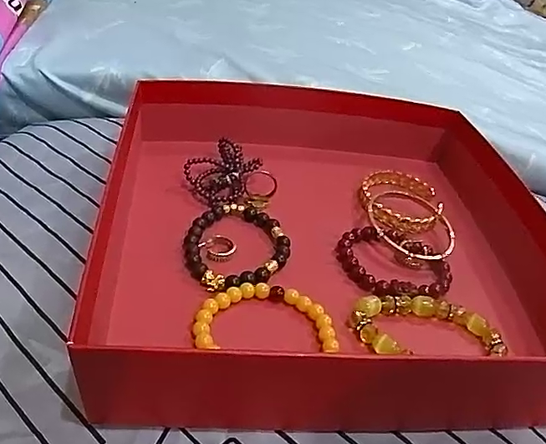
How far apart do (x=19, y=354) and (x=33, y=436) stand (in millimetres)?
44

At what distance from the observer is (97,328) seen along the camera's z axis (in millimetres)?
194

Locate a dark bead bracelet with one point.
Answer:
(232, 248)

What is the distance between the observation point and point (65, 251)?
26.2 centimetres

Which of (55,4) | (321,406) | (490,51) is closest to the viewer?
(321,406)

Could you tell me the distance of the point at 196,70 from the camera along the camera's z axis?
396mm

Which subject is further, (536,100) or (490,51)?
(490,51)

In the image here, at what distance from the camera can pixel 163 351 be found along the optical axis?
6.07 inches

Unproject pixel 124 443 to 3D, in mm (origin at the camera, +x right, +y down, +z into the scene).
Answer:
(-55, 84, 176)

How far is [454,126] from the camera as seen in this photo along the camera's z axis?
38.0cm

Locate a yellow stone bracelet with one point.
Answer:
(426, 321)

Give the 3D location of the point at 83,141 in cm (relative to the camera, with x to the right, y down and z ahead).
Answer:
(-13.6, -6.4, 36.3)

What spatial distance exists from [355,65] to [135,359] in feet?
1.250

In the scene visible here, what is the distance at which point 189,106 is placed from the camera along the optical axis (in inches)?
14.05

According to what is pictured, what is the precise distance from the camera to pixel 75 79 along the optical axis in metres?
0.393

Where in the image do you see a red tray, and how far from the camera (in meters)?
[333, 386], 0.173 meters

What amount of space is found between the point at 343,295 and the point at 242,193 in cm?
9.3

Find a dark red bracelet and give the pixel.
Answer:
(391, 267)

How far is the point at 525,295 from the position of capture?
0.281m

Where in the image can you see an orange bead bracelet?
(262, 316)

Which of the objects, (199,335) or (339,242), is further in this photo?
(339,242)

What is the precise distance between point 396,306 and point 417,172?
159 mm
